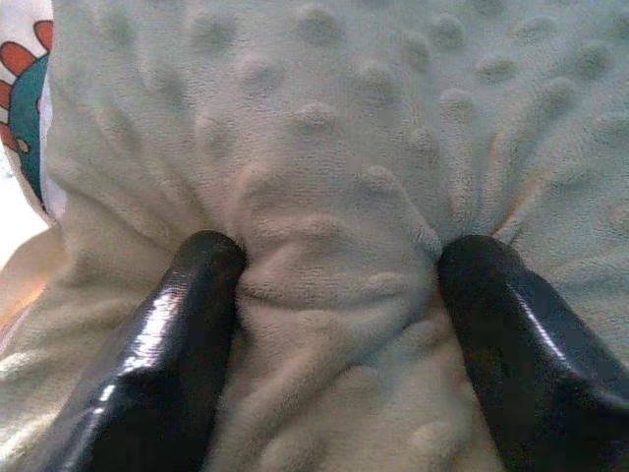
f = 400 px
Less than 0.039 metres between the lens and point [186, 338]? no
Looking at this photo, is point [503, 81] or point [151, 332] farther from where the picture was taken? point [503, 81]
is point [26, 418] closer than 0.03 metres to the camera no
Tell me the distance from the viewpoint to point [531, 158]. 0.095 metres
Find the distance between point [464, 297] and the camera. 0.086 metres
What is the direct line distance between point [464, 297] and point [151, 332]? 0.063 metres
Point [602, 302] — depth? 0.088 metres
